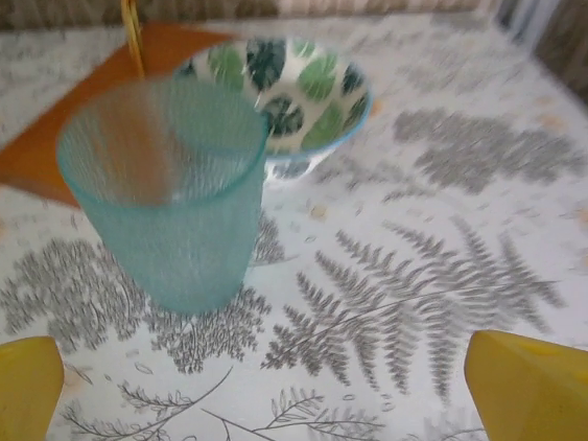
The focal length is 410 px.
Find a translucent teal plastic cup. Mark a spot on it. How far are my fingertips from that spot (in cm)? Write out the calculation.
Where the fingertips would meet: pixel (264, 354), depth ≈ 9.3 cm
Translucent teal plastic cup: pixel (185, 249), depth ≈ 15.0 cm
Forward = object depth - fingertip depth = 15.0 - 9.3 = 5.7 cm
Right of the fingertips ≈ -2.8 cm
Down from the fingertips ≈ -1.7 cm
Total distance = sqrt(forward^2 + right^2 + down^2) = sqrt(5.7^2 + (-2.8)^2 + (-1.7)^2) = 6.6 cm
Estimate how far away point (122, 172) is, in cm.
17.7
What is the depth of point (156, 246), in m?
0.145
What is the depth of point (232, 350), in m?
0.196
